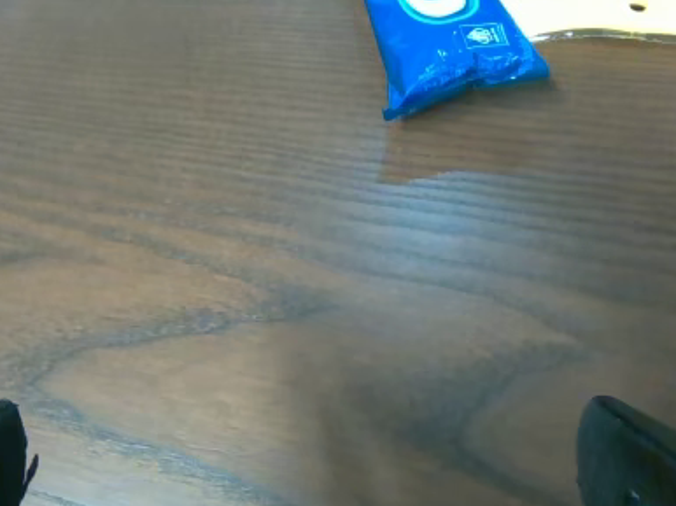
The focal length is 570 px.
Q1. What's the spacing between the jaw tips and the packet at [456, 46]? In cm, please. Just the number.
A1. 15.0

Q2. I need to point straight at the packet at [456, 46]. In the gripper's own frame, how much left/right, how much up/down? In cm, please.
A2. 5.5 right, 5.0 up

